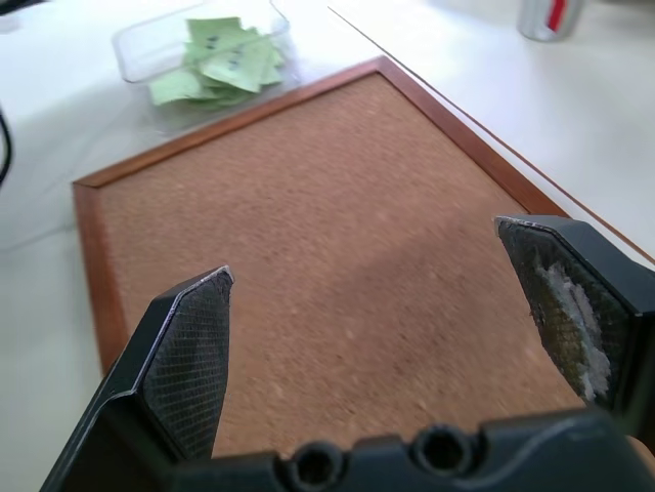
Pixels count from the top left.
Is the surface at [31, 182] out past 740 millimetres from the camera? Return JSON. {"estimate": false}
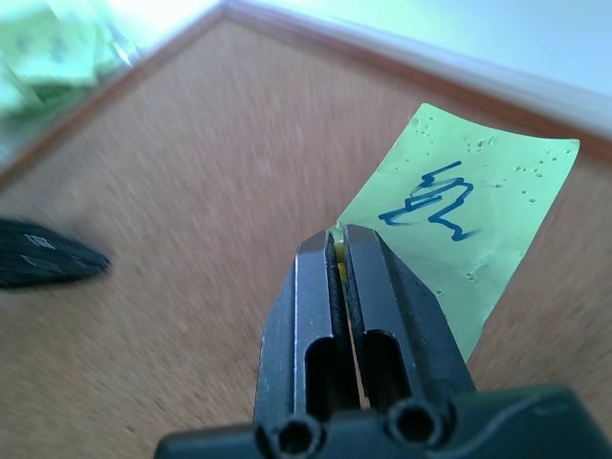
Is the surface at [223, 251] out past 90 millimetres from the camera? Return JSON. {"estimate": true}
